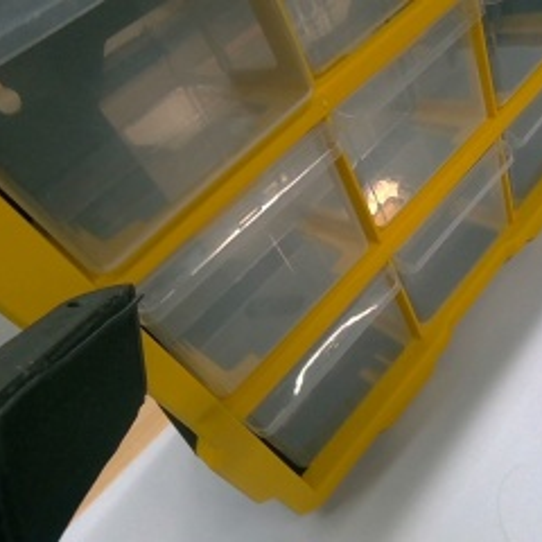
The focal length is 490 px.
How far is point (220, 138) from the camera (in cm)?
18.7
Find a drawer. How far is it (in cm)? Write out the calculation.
Location: (235, 287)
Opposite edges: (172, 352), (339, 185)
Size in pixels = √((339 - 172)² + (352 - 185)²) = 236 px
True size ≈ 11.0 cm
Distance from the camera = focal length · true size / size in pixels = 490 · 11.0 / 236 = 22.8 cm
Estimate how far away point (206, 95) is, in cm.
17.8
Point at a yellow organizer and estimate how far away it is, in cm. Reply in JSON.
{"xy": [294, 161], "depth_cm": 21.0}
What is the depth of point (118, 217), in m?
0.168
